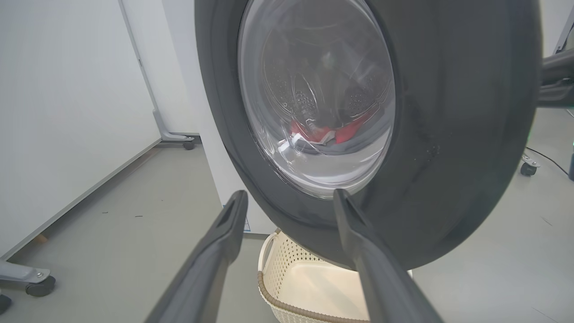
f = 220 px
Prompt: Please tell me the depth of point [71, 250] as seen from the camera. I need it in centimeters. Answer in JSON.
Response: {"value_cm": 71.2}

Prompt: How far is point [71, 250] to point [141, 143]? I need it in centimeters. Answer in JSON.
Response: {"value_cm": 62.3}

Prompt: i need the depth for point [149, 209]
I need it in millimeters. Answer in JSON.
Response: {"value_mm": 877}

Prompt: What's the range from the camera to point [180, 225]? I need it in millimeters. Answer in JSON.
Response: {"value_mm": 791}

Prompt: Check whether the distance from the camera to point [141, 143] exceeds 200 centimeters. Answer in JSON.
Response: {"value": false}

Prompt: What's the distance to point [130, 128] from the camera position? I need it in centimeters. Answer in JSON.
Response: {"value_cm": 108.8}

